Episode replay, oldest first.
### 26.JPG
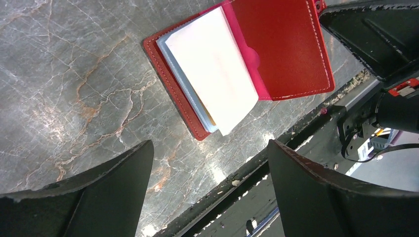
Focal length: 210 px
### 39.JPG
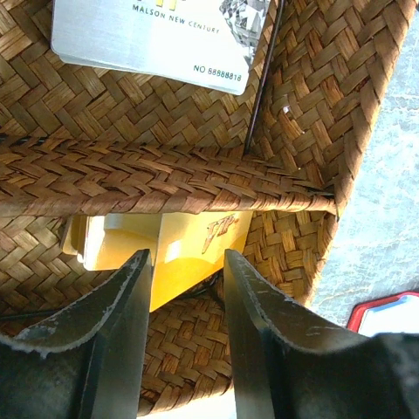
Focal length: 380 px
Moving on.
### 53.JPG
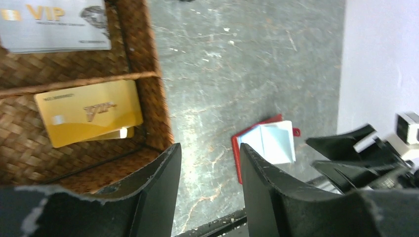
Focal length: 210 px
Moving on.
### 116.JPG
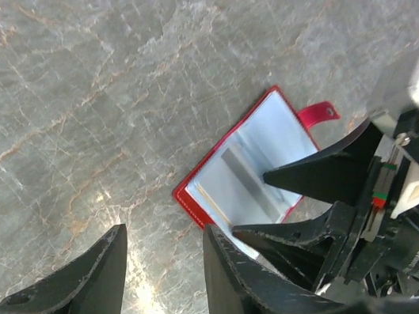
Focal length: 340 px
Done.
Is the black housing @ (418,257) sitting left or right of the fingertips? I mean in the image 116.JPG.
Right
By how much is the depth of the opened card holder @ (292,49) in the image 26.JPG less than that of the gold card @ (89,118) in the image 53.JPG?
4.4 centimetres
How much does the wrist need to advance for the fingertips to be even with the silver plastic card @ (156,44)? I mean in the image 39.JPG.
6.6 centimetres
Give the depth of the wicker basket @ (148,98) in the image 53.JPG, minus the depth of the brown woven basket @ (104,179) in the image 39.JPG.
12.4 centimetres
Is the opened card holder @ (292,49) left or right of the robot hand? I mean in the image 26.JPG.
Right
